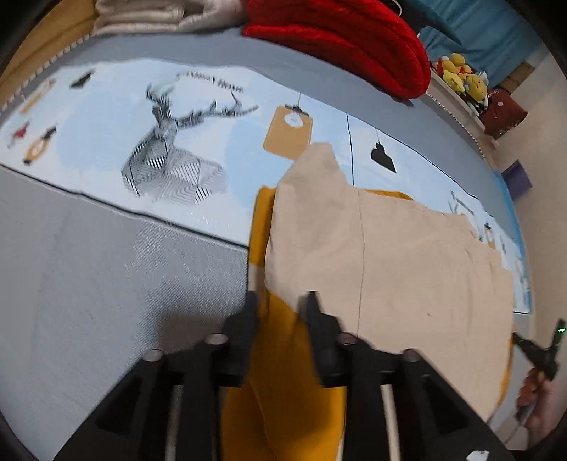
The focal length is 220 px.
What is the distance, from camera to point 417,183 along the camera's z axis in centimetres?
31.8

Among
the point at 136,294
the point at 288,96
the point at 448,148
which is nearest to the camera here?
the point at 136,294

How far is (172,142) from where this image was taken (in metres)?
0.194

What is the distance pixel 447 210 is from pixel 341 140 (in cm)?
25.4

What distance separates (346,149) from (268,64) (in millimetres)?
249

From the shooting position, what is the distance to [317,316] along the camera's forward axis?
0.095 meters

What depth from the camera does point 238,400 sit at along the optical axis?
0.120 metres

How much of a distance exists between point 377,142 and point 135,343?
41.5 cm

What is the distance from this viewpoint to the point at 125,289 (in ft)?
0.441

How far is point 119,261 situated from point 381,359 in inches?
7.34

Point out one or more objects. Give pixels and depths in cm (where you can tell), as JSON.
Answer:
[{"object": "grey bed", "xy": [88, 283]}, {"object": "red blanket", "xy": [340, 38]}, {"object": "light-blue printed runner", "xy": [177, 141], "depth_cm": 19.6}]

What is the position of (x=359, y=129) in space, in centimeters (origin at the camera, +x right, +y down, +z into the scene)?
(12.9, -18.6, 31.3)

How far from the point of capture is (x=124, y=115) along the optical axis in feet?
0.610

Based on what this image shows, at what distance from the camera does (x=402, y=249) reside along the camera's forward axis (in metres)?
0.206

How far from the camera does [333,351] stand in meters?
0.073

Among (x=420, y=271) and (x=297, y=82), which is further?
(x=297, y=82)

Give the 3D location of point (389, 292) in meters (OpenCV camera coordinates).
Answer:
(0.103, 0.049, 0.186)

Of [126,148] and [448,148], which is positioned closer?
[126,148]
